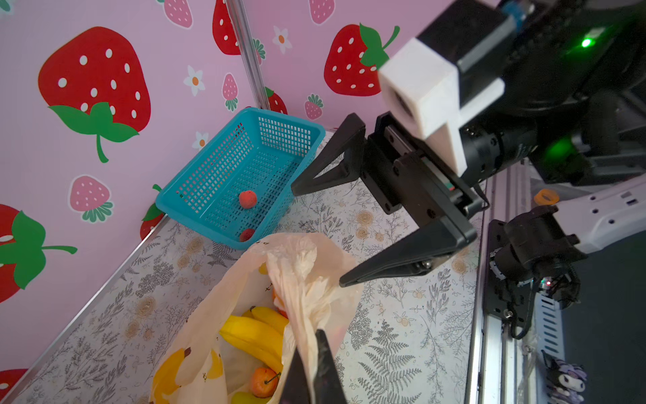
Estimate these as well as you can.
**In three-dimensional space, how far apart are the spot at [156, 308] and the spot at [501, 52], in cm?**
approx. 60.9 cm

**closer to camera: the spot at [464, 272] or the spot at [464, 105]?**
the spot at [464, 105]

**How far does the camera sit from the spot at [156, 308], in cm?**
approx. 47.2 cm

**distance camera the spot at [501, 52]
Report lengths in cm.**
approx. 9.3 cm

